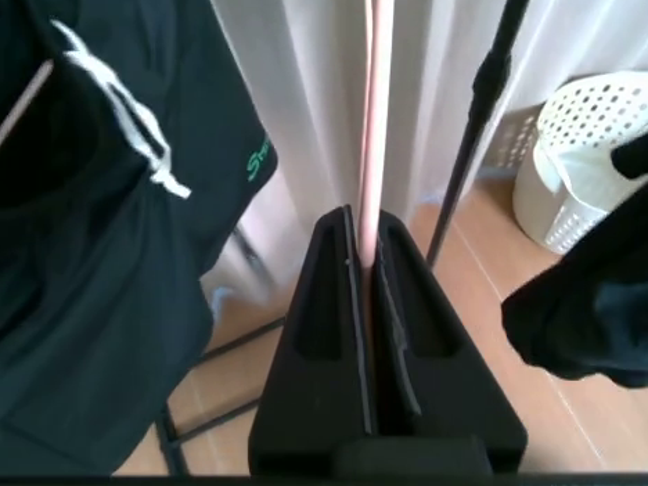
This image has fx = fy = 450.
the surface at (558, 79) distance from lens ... 978 millimetres
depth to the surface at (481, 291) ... 1211 millimetres
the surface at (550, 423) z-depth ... 1067 millimetres
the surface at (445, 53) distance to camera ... 825 millimetres
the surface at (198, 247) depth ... 565 millimetres
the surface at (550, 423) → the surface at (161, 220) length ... 1025 millimetres
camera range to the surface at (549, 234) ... 1134 millimetres
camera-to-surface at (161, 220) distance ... 470 millimetres
